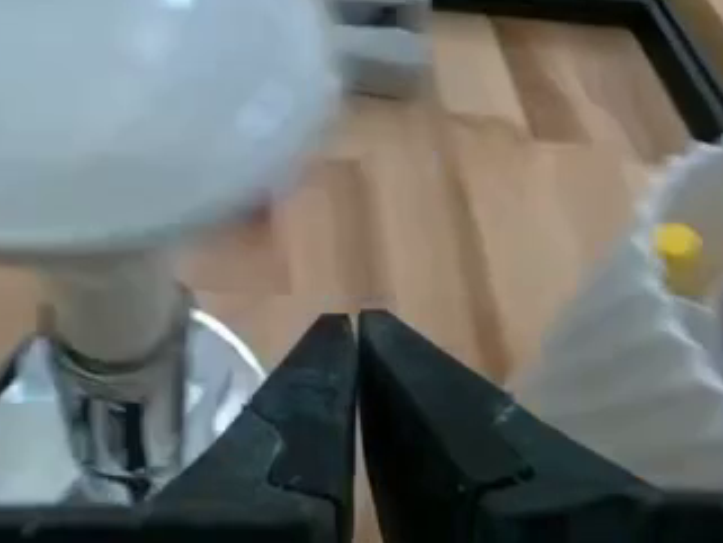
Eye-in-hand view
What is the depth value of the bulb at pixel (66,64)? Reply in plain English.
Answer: Looking through the camera, the bulb at pixel (66,64) is about 110 mm away.
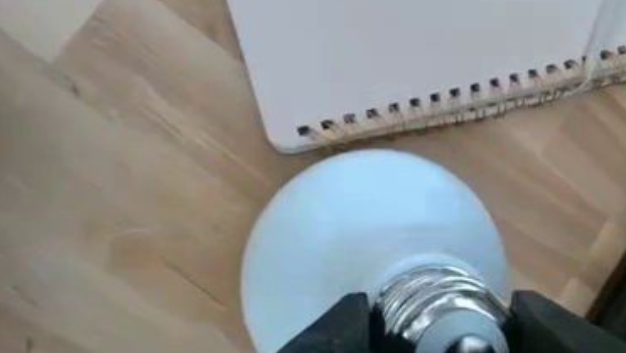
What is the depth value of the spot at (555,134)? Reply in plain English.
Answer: Looking through the camera, the spot at (555,134) is about 209 mm away.
